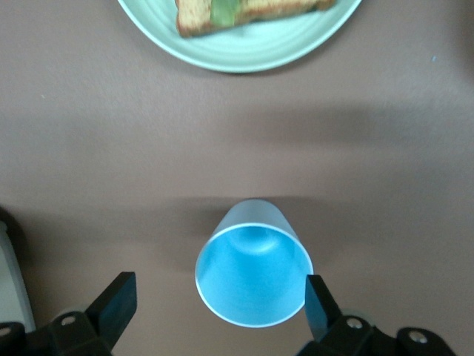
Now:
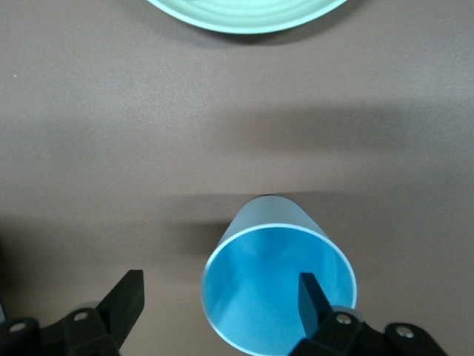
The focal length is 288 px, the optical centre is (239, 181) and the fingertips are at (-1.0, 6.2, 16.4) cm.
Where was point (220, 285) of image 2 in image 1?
[211, 269]
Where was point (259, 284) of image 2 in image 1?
[242, 271]
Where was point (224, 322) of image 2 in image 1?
[212, 298]
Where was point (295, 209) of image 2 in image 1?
[275, 212]
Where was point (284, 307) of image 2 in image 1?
[261, 289]
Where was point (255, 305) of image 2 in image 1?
[238, 287]
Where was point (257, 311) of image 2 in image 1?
[239, 291]
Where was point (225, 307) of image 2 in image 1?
[214, 287]
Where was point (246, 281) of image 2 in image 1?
[232, 268]
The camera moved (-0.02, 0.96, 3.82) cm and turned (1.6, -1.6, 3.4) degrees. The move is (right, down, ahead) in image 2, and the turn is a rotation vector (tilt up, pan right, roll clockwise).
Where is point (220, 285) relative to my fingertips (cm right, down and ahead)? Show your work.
Same point in image 1: (211, 269)
Lens distortion: small
Corrected for the turn = (211, 269) rotated by (-1.6, 1.6, -3.4) degrees = (224, 279)
Disparity in y = 279 - 285 = -6 px, too small to triangulate
Depth ~ 17.2 cm
Right of the camera = (x - centre x) * depth / focal length = (220 - 239) * 17.2 / 288 = -1.1 cm
Down from the camera = (y - centre y) * depth / focal length = (285 - 181) * 17.2 / 288 = 6.2 cm
Offset = (right, down, depth) - fingertips = (-1.1, 6.2, 17.2) - (-1.0, 6.2, 16.4) = (-0.1, 0.0, 0.8) cm
Between the fingers? maybe
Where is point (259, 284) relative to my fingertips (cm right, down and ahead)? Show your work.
Same point in image 1: (242, 271)
Lens distortion: small
Corrected for the turn = (242, 271) rotated by (-1.6, 1.6, -3.4) degrees = (256, 279)
Disparity in y = 279 - 284 = -5 px, too small to triangulate
Depth ~ 20.0 cm
Right of the camera = (x - centre x) * depth / focal length = (259 - 239) * 20.0 / 288 = 1.4 cm
Down from the camera = (y - centre y) * depth / focal length = (284 - 181) * 20.0 / 288 = 7.2 cm
Offset = (right, down, depth) - fingertips = (1.4, 7.2, 20.0) - (-1.0, 6.2, 16.4) = (2.4, 1.0, 3.6) cm
Between the fingers? no
